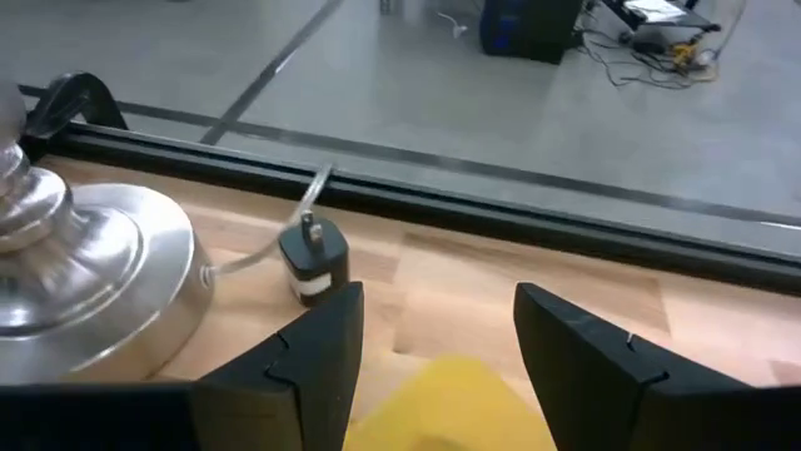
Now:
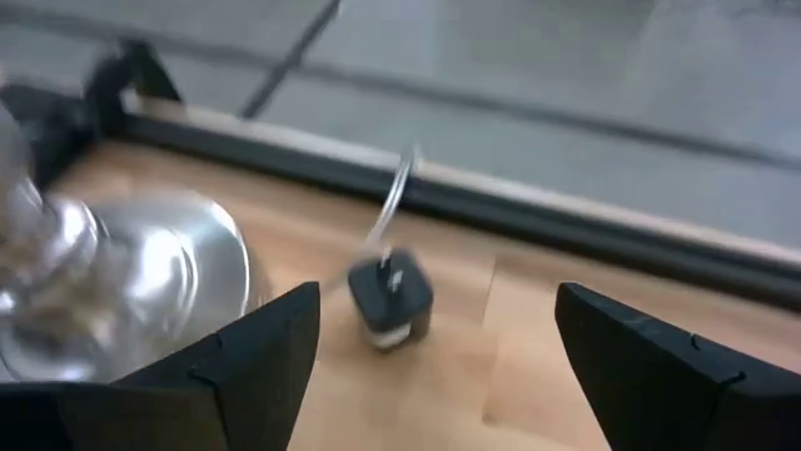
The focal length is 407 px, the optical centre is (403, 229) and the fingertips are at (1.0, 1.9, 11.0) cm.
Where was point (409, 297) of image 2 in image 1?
[328, 245]
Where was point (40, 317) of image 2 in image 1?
[1, 262]
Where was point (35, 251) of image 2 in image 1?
[11, 201]
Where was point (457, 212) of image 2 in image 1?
[371, 198]
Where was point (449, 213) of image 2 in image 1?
[364, 200]
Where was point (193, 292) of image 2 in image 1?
[142, 258]
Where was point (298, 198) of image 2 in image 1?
[234, 197]
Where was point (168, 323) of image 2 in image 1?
[117, 281]
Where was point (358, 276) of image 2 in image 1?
[286, 236]
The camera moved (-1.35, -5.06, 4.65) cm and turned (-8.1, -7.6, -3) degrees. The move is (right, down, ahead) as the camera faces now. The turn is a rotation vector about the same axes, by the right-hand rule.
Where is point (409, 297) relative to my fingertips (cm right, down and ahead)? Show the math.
Same point in image 1: (328, 245)
Lens distortion: small
Corrected for the turn = (328, 245) rotated by (8.1, 7.6, 3) degrees = (383, 185)
Disparity in y = 185 - 297 = -112 px
Pixels from centre = 185 - 229 = -44 px
Depth = (focal length * move down - pixels from centre * move ahead) / disparity = (407 * (-5.06) - (-44) * 4.65) / (-112) = (-2059.42 - (-204.6)) / (-112) = -1854.82 / (-112) = 16.6 cm
Right of the camera = (x - centre x) * depth / focal length = (409 - 403) * 16.6 / 407 = 0.2 cm
Down from the camera = (y - centre y) * depth / focal length = (297 - 229) * 16.6 / 407 = 2.8 cm
From the fingertips = (right, down, depth) - fingertips = (0.2, 2.8, 16.6) - (1.0, 1.9, 11.0) = (-0.8, 0.9, 5.6) cm
Would closing now pinch that exact spot? no
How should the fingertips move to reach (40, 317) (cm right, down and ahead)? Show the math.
Same point in image 1: (1, 262)
Lens distortion: small
Corrected for the turn = (1, 262) rotated by (8.1, 7.6, 3) degrees = (96, 186)
Disparity in y = 186 - 317 = -131 px
Pixels from centre = 186 - 229 = -43 px
Depth = (focal length * move down - pixels from centre * move ahead) / disparity = (407 * (-5.06) - (-43) * 4.65) / (-131) = (-2059.42 - (-199.95)) / (-131) = -1859.47 / (-131) = 14.2 cm
Right of the camera ≈ -12.9 cm
Down from the camera ≈ 3.1 cm
From the fingertips = (right, down, depth) - fingertips = (-12.9, 3.1, 14.2) - (1.0, 1.9, 11.0) = (-13.9, 1.2, 3.2) cm
Would closing now pinch that exact spot? no
